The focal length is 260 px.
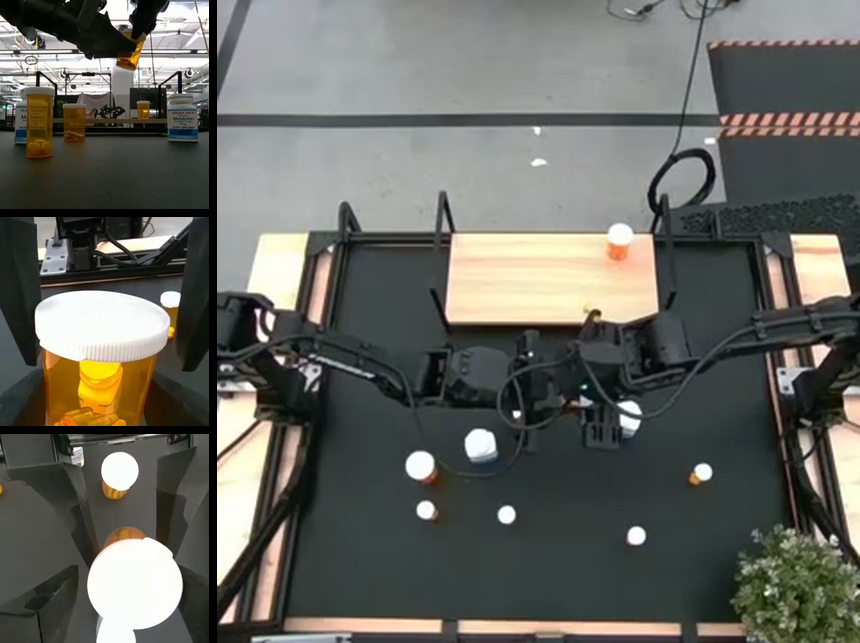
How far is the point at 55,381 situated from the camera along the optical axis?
3.28 inches

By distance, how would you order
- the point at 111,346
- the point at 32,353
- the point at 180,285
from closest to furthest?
the point at 111,346 → the point at 32,353 → the point at 180,285

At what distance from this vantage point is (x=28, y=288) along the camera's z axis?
0.284 feet

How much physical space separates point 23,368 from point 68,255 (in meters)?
0.258

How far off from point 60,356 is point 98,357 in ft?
0.039

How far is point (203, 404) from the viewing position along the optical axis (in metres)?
0.074

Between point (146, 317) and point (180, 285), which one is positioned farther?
point (180, 285)

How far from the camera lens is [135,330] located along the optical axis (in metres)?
0.077

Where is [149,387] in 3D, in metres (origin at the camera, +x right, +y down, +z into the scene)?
(0.016, 0.024, 0.094)

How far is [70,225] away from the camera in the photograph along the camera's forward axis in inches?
17.16

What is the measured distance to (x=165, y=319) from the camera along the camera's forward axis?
86 millimetres

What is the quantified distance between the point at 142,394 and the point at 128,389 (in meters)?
0.010

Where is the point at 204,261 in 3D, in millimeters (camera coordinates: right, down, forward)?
(31, -19, 87)

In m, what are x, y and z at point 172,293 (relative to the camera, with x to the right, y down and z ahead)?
(0.084, -0.035, 0.342)

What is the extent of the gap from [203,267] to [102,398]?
0.052 meters

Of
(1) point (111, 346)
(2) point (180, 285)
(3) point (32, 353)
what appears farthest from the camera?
(2) point (180, 285)

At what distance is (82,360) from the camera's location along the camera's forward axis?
7.4cm

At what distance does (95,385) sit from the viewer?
0.078 meters

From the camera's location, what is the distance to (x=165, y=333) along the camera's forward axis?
0.081 meters

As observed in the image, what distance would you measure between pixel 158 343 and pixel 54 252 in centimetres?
51.1

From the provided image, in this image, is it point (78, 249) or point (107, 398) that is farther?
point (78, 249)
